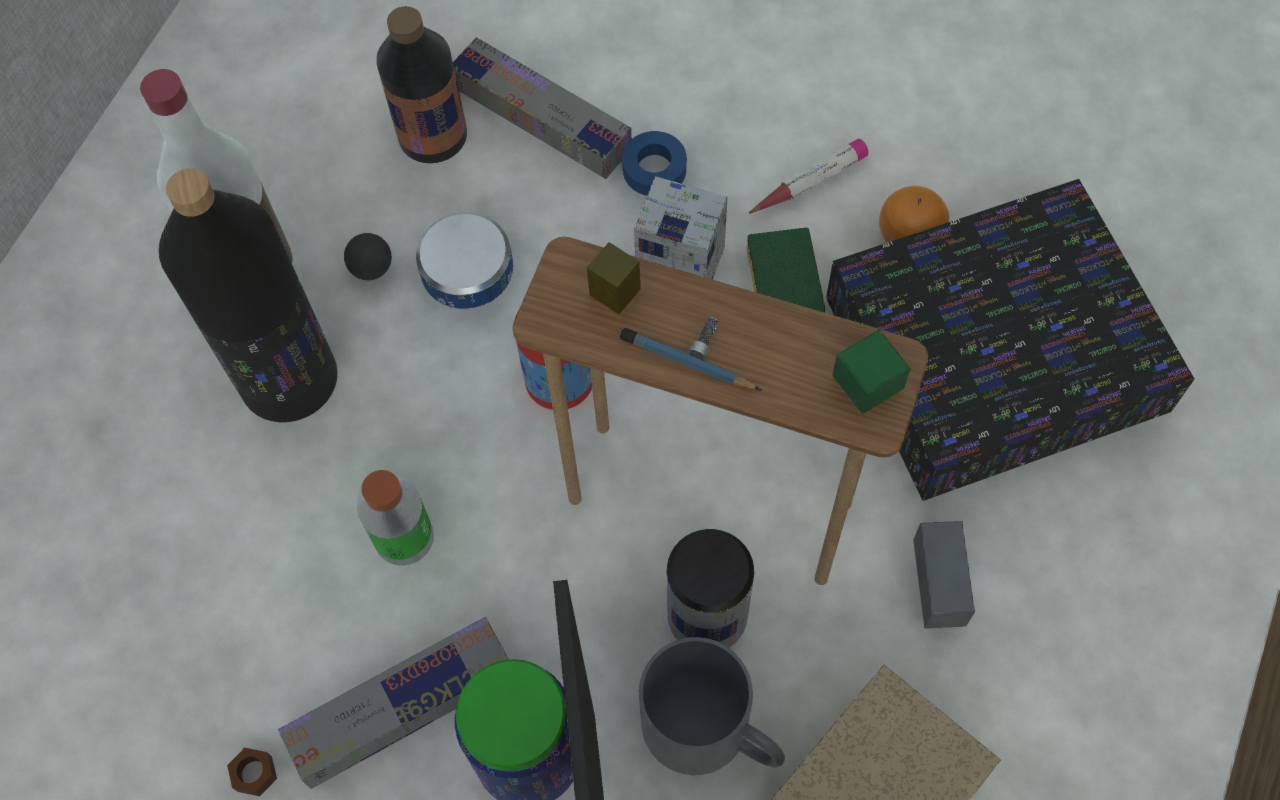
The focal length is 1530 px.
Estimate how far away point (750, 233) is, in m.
1.414
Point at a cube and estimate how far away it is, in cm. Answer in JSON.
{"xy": [871, 371], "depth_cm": 98.2}
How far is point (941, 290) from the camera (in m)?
1.308
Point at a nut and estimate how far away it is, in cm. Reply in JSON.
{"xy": [240, 765], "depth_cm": 120.8}
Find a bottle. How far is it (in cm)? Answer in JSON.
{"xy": [421, 88], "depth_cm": 134.9}
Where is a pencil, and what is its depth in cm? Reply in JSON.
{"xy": [685, 359], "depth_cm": 101.7}
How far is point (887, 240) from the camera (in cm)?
137.8
